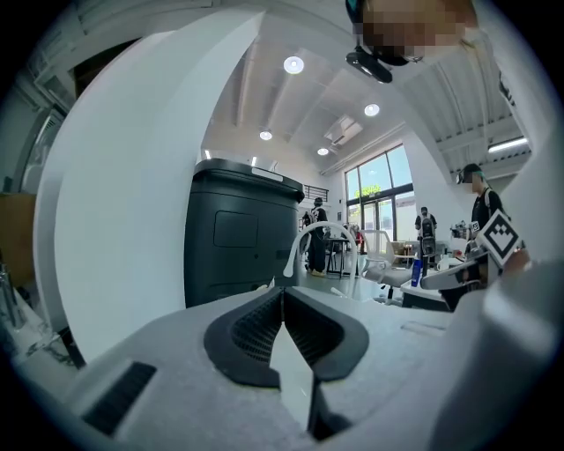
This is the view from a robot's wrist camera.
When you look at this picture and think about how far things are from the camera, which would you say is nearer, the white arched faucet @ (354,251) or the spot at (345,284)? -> The white arched faucet @ (354,251) sits closer.
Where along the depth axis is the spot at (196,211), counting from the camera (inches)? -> 15.7 inches.
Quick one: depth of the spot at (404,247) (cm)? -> Roughly 325.6 centimetres from the viewpoint.
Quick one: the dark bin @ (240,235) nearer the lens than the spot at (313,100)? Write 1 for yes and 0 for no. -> 1
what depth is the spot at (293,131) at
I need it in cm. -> 508.4 centimetres, roughly.
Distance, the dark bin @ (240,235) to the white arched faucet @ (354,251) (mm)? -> 387 millimetres
